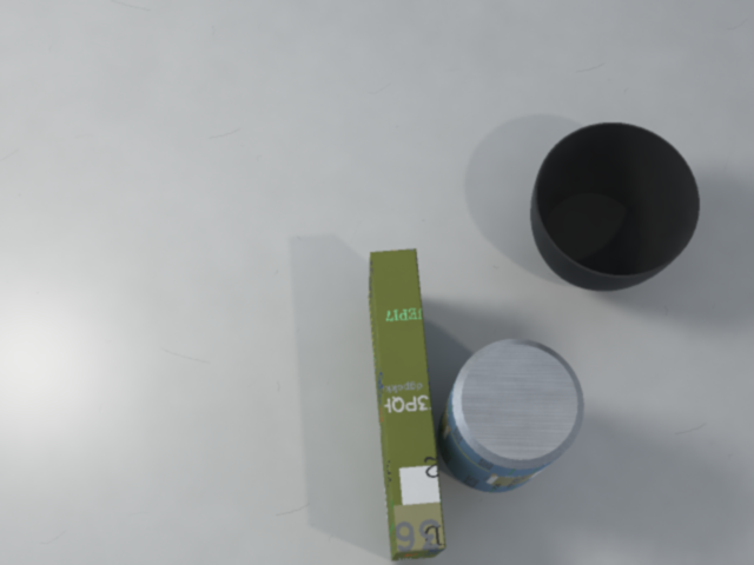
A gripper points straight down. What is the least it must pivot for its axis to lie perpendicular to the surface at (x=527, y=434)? ~0°
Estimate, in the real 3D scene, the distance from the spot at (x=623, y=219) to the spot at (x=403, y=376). ~20.5 centimeters
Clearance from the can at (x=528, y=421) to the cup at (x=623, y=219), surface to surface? ~6.0 centimeters
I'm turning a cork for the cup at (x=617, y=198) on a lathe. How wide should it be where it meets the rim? ~9.0 centimeters
